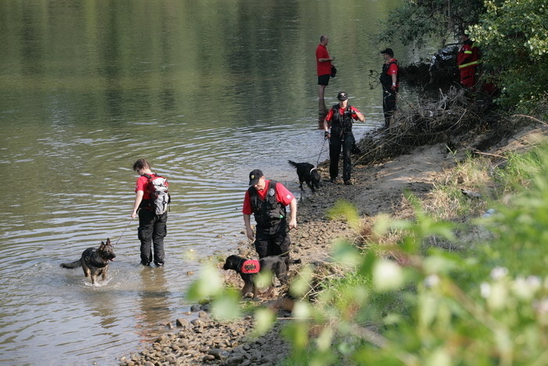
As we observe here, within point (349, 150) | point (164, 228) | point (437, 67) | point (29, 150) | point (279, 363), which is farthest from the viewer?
point (437, 67)

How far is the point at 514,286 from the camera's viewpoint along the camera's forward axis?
4461mm

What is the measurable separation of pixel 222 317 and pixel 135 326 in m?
13.1

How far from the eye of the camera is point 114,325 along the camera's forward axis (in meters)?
17.6

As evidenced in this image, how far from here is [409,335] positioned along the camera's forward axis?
4422 millimetres

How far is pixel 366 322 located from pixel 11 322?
719cm

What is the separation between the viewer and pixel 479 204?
682 inches

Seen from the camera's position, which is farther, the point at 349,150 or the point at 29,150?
the point at 29,150

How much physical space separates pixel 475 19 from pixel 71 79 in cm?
2167

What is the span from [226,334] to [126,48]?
54437 millimetres

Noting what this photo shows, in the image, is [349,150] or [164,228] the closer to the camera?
[164,228]

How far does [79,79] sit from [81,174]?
2329cm

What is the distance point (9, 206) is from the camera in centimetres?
2681

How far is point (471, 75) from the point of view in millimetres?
30547

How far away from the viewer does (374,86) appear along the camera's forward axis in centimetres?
4884

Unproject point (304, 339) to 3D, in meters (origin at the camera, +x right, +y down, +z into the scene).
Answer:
(0.11, 0.55, 5.03)

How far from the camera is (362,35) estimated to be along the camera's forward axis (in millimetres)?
76312

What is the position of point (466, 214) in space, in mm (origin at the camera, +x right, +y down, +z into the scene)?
(2261, 368, 16828)

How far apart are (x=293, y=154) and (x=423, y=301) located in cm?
2891

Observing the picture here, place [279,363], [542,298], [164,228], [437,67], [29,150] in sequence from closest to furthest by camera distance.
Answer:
[542,298], [279,363], [164,228], [29,150], [437,67]

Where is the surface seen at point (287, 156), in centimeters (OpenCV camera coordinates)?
(32, -61, 3294)

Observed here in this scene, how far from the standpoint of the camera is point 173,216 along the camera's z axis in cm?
2527

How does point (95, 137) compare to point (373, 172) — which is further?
point (95, 137)
